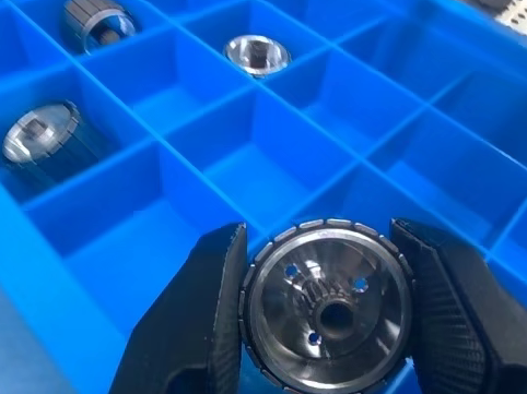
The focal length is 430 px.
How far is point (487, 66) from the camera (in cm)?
20.8
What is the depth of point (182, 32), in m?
0.199
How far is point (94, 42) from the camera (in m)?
0.210
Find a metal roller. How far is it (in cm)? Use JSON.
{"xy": [96, 23], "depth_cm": 20.4}
